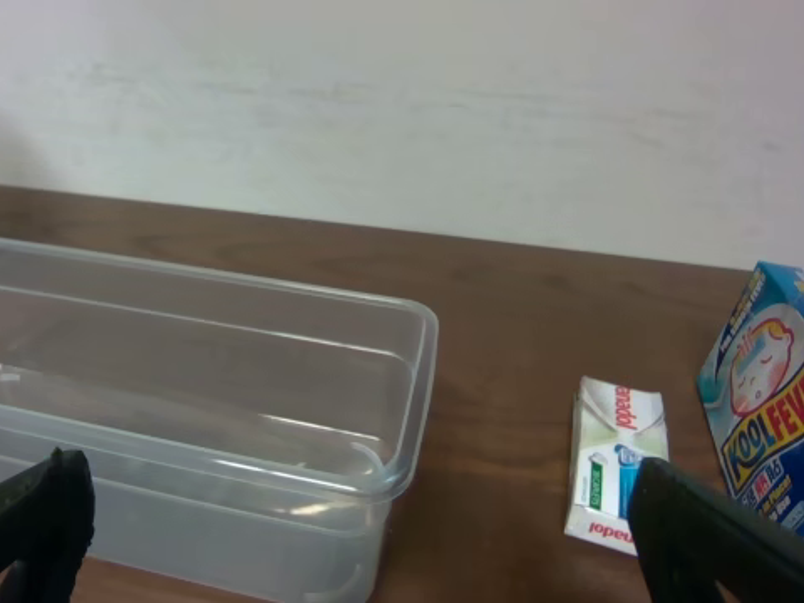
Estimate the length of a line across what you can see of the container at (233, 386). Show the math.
Actual size ≈ 15.7 cm
Edge pixels: (95, 555), (141, 260)
Apparent size = √((141 - 95)² + (555 - 260)²) = 299 px
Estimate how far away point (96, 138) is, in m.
0.639
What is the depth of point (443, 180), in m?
0.589
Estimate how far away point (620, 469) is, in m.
0.284
